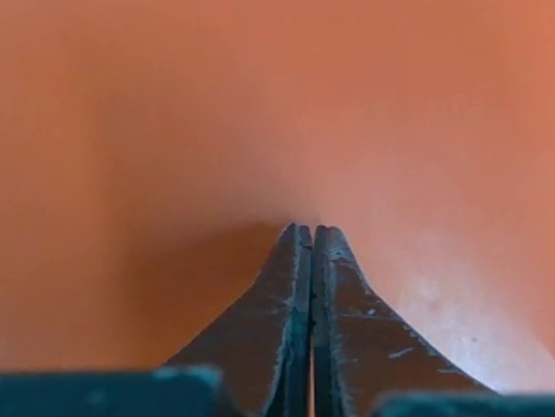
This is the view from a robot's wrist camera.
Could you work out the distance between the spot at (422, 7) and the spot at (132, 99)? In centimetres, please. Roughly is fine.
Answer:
7 cm
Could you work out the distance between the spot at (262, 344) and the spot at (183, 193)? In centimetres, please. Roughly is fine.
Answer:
7 cm
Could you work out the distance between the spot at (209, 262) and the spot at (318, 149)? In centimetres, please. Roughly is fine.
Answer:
3 cm
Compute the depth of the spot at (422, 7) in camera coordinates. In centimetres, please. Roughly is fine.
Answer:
17 cm
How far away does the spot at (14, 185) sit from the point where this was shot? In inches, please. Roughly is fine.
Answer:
6 in
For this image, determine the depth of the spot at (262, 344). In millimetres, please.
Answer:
88 mm
